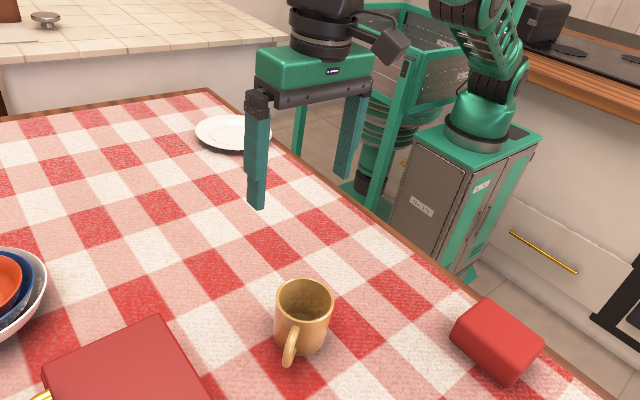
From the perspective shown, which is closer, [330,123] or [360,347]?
[360,347]

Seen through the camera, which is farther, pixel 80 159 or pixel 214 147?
pixel 214 147

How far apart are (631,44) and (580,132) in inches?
44.82

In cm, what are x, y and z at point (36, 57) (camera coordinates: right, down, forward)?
(-68.8, -34.6, 101.5)

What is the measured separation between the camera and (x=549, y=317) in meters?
1.746

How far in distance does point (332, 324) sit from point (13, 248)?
17.96 inches

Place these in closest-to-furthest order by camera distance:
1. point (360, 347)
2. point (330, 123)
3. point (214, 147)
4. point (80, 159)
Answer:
point (360, 347)
point (80, 159)
point (214, 147)
point (330, 123)

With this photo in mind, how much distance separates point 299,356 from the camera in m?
0.555

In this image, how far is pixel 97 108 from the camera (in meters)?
1.030

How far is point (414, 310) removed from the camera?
0.647m

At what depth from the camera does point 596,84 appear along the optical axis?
1402mm

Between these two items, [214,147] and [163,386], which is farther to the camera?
[214,147]

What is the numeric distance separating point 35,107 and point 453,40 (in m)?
1.301

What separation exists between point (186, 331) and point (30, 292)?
7.81 inches

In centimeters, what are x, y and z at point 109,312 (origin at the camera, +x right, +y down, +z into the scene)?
(-28.6, 15.3, 56.9)

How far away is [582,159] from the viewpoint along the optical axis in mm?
1513

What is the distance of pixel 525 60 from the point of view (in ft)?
3.422

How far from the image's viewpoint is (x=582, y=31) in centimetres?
233.4

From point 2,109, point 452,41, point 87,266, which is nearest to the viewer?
point 87,266

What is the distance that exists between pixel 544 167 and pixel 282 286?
1435mm

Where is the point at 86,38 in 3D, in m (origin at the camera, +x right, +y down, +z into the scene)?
(-0.640, -0.443, 1.147)

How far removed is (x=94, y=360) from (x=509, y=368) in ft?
1.620

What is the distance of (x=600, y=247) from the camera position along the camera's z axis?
1.547 metres
